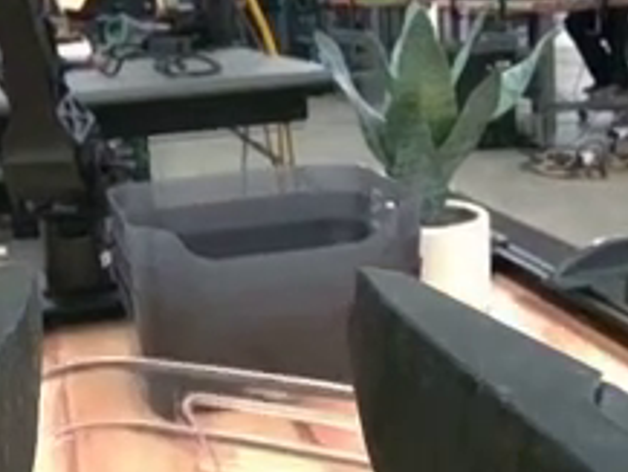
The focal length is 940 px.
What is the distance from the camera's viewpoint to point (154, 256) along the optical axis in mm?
615

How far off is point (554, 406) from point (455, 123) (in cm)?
72.2

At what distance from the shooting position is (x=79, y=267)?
78.1cm

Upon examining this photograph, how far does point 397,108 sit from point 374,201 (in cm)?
8.4

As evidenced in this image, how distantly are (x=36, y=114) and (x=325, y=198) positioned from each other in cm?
23.5

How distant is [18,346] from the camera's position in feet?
0.283

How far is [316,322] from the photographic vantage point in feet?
2.107

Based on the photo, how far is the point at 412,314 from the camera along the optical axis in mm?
93

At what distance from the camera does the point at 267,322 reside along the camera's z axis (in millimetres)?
630

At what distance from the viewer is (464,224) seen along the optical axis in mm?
795

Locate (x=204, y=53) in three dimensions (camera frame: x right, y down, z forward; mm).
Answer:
(-176, -292, 1485)

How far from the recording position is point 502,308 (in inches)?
32.16

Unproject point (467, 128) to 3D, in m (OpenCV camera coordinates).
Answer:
(0.117, -0.087, 0.778)

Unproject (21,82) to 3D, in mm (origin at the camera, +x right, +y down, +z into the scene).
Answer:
(-222, -116, 686)

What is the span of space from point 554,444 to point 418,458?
2.4cm

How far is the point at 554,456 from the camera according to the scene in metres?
0.071
